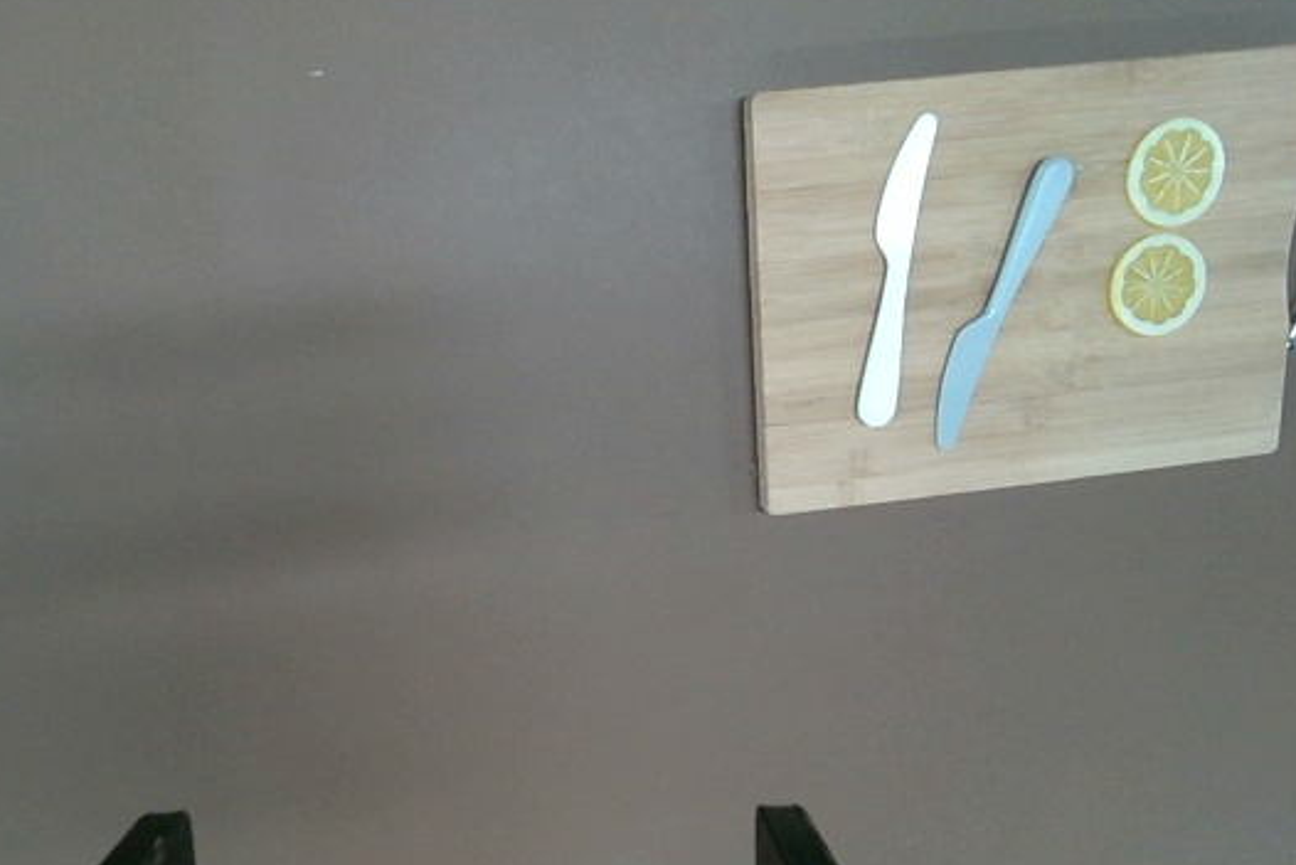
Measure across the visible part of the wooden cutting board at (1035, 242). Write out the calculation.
Physical size ~ 23.8 cm
Opposite edges: (1020, 69), (1057, 479)
Apparent size = sqrt((1057 - 1020)**2 + (479 - 69)**2) = 412 px
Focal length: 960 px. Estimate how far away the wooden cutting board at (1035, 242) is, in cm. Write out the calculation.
Depth = focal length * physical size / apparent size = 960 * 23.8 / 412 = 55.5 cm
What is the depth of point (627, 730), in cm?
60.8
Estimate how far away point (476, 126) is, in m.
0.513
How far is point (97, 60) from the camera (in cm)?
48.8
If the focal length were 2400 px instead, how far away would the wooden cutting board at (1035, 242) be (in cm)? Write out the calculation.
Depth = focal length * physical size / apparent size = 2400 * 23.8 / 412 = 138.6 cm
